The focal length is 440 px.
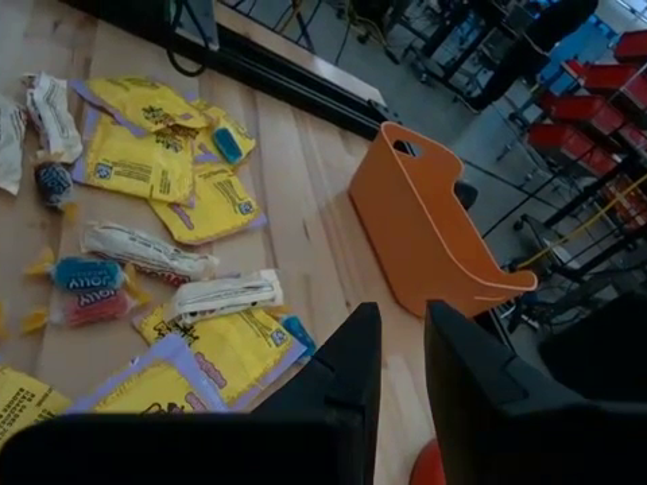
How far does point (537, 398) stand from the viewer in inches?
2.31

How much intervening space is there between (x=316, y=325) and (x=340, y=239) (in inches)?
4.38

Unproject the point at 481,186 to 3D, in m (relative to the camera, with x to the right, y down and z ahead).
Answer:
(1.298, -0.458, 3.508)

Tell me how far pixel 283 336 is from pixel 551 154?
4.225m

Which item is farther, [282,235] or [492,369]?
[282,235]

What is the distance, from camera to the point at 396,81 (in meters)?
3.964

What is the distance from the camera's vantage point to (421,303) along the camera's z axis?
0.389 metres

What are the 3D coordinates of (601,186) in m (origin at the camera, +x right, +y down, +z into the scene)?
(2.044, -0.411, 3.076)

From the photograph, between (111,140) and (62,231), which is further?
(111,140)

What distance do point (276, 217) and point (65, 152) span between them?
0.531ft

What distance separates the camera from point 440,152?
0.513 m

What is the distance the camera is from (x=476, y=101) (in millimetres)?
4556

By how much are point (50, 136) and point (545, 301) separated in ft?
9.329

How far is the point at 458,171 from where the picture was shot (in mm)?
518

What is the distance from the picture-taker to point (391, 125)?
45.8cm

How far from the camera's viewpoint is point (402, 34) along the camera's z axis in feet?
15.986

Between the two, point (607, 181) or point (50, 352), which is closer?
point (50, 352)

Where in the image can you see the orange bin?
(434, 221)
